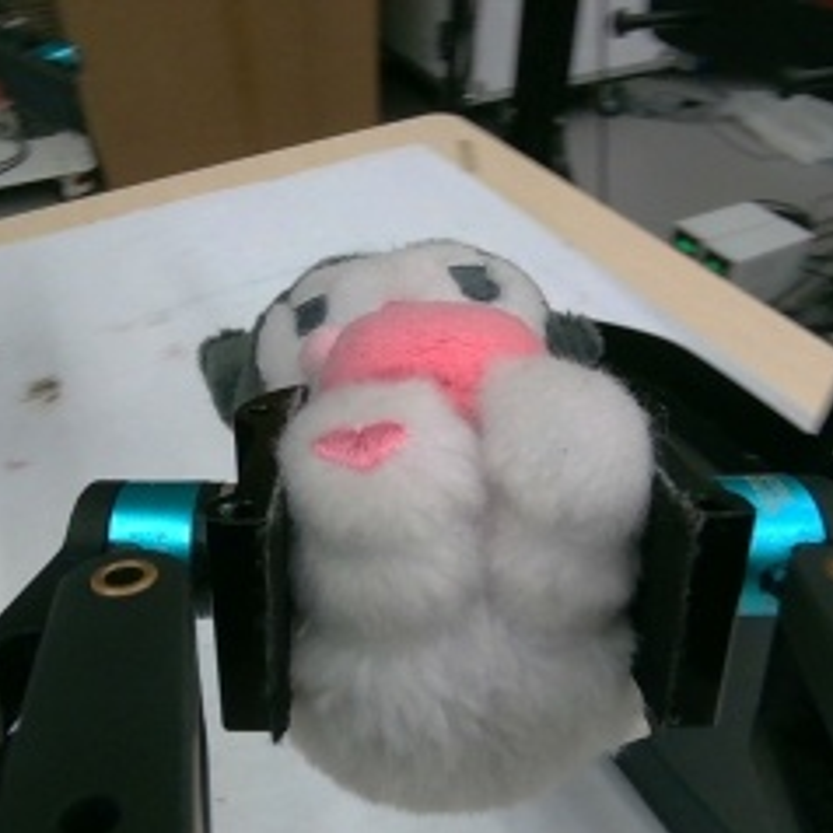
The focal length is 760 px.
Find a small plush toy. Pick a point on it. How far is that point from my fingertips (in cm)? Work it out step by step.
Where the fingertips would meet: at (423, 463), depth: about 11.2 cm
Small plush toy: at (463, 460), depth: about 7.7 cm
Forward = object depth - fingertip depth = 7.7 - 11.2 = -3.5 cm
Right of the fingertips: about 0.1 cm
Down from the fingertips: about -0.2 cm
Straight-line distance = sqrt(forward^2 + right^2 + down^2) = sqrt((-3.5)^2 + 0.1^2 + (-0.2)^2) = 3.5 cm
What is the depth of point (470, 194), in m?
0.56
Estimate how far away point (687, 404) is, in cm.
37.1
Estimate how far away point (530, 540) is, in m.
0.08
